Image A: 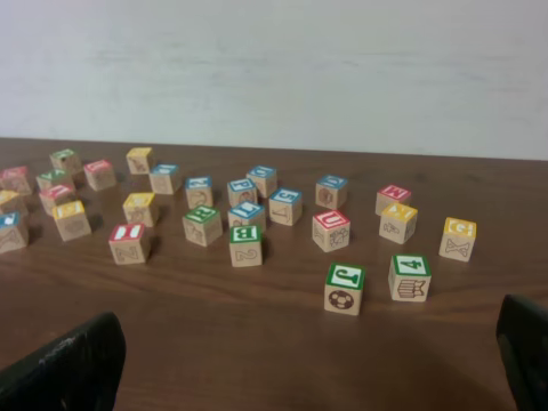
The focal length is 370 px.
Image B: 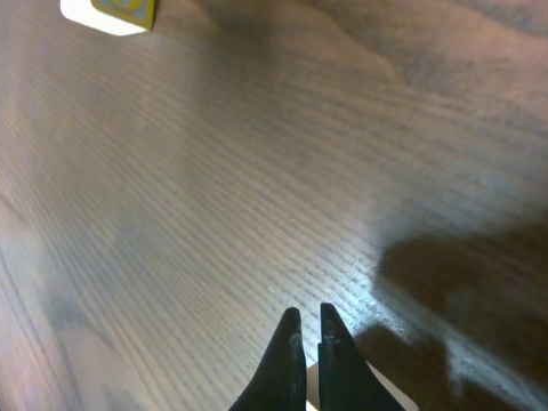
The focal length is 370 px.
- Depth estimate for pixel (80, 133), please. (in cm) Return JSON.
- {"estimate_cm": 24}
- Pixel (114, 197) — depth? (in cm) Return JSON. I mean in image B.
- {"estimate_cm": 21}
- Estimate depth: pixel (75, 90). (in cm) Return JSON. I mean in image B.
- {"estimate_cm": 25}
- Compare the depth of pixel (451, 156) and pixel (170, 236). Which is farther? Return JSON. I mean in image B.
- {"estimate": "pixel (170, 236)"}
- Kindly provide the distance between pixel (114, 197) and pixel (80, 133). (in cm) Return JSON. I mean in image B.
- {"estimate_cm": 6}
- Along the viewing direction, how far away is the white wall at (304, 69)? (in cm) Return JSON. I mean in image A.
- {"estimate_cm": 56}
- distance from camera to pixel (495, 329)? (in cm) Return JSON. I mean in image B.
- {"estimate_cm": 9}
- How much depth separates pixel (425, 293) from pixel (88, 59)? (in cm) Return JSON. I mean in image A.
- {"estimate_cm": 31}
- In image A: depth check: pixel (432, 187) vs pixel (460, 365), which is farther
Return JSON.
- {"estimate": "pixel (432, 187)"}
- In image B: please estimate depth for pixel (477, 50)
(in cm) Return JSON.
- {"estimate_cm": 9}
